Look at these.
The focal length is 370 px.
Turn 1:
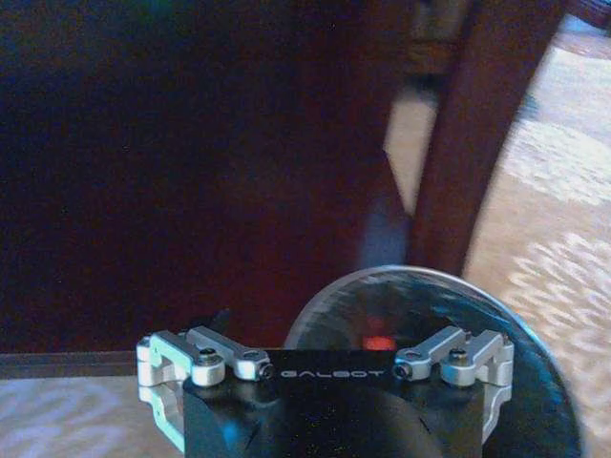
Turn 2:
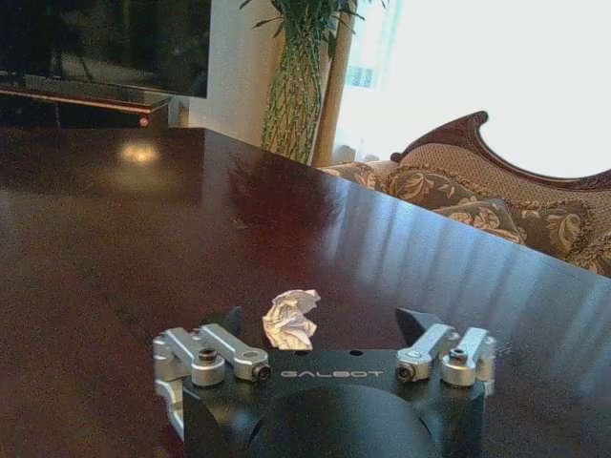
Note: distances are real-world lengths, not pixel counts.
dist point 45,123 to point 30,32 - 443mm
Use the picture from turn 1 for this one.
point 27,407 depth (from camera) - 529mm
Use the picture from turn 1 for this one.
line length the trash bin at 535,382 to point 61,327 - 585mm
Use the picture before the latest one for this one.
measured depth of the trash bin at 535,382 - 304mm
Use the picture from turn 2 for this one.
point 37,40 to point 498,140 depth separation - 250mm
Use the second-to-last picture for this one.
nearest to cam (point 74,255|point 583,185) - point 74,255
